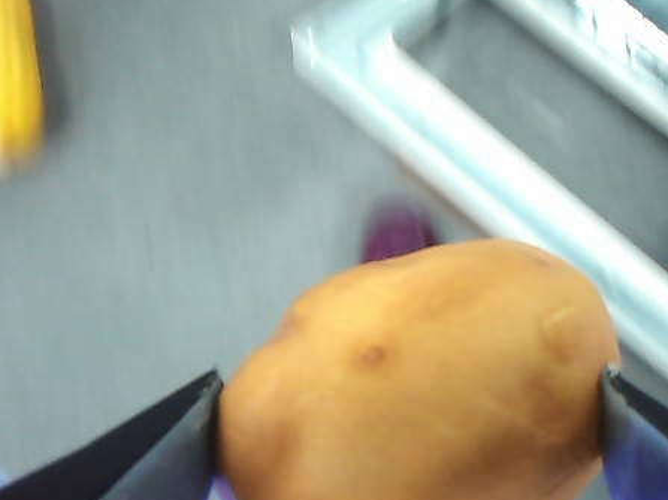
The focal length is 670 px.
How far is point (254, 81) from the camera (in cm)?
40.3
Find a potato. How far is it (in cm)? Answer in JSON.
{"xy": [414, 415], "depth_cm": 10.4}
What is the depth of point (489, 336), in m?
0.115
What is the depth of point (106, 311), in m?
0.334
